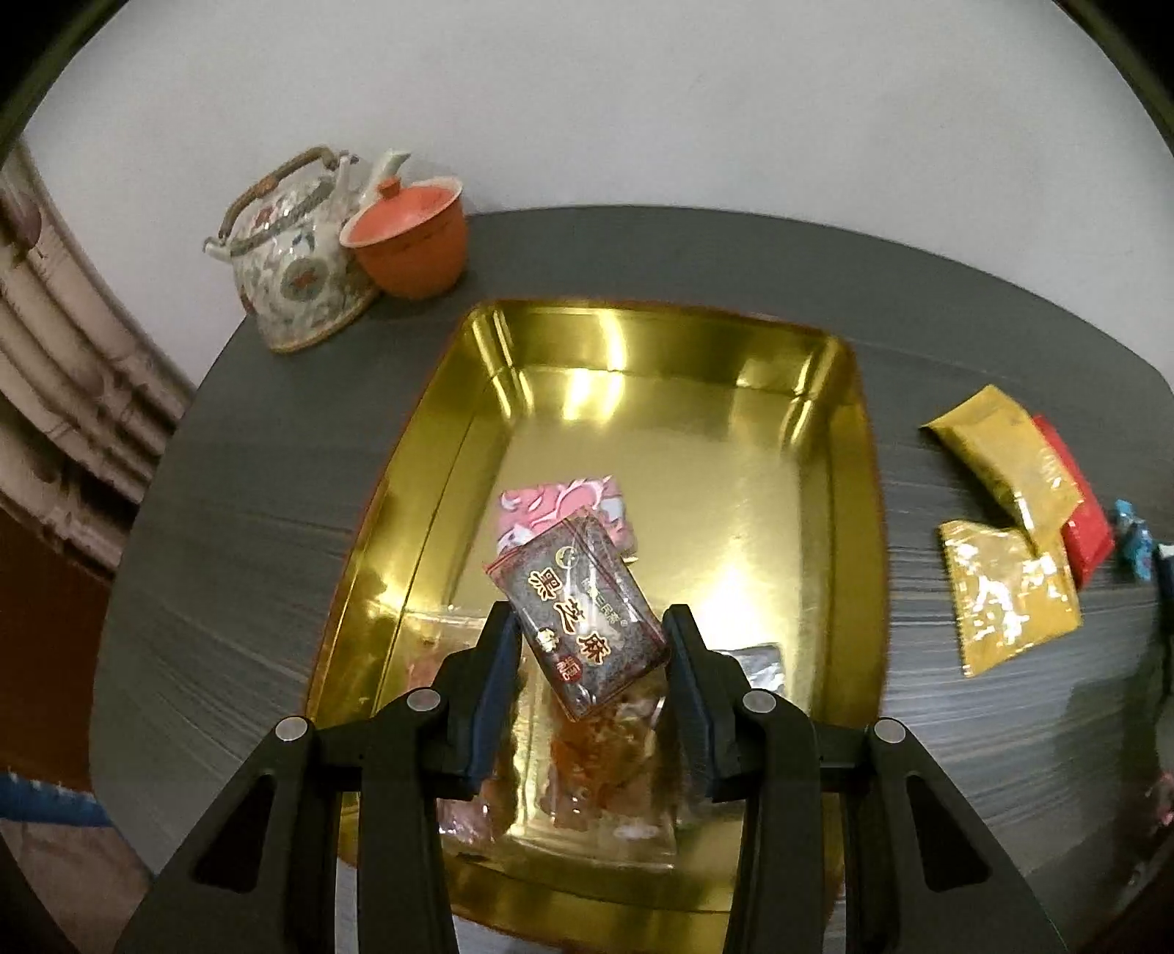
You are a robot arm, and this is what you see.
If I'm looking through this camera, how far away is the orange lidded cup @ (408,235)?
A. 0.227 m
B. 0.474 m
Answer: A
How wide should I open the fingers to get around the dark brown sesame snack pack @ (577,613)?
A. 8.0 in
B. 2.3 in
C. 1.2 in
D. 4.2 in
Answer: C
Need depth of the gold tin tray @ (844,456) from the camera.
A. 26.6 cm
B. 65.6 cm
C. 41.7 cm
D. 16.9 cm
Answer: D
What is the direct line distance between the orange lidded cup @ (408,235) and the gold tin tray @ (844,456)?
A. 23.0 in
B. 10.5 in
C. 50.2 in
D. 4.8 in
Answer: B
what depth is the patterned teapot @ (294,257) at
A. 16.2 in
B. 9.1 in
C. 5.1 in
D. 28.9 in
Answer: B
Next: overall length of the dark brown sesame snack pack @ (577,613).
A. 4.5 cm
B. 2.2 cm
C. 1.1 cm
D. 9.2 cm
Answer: A
